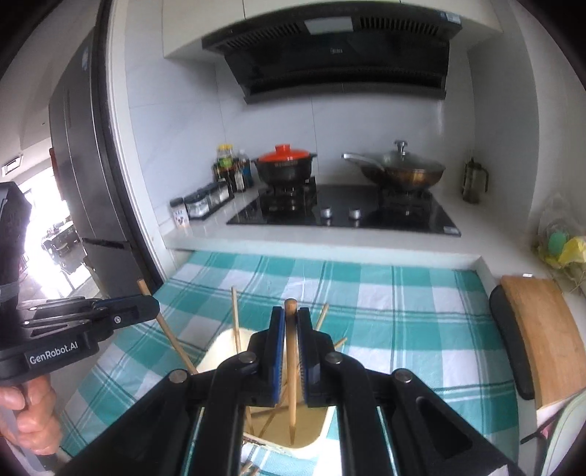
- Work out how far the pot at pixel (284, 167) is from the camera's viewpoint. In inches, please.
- I'd estimate 29.2 inches.
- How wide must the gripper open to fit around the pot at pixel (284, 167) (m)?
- Around 0.208 meters across.
